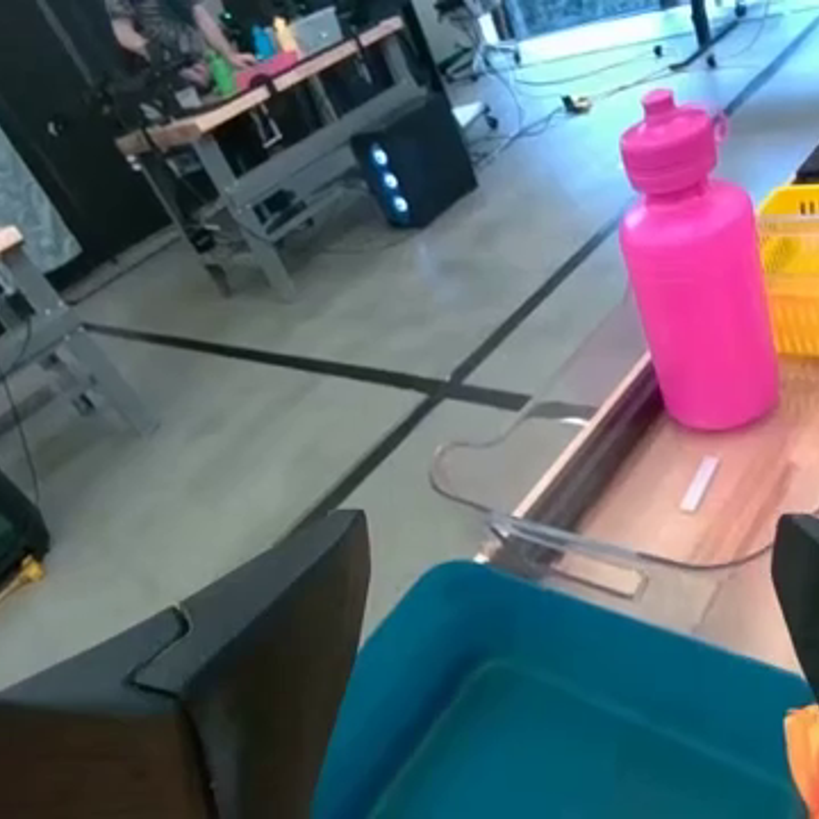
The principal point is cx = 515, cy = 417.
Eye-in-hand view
Give the 3D coordinates of the magenta bottle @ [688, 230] relative to the camera origin, in cm, with the axis convention x right, y down, z forward. -> 8.8, -9.4, 37.3
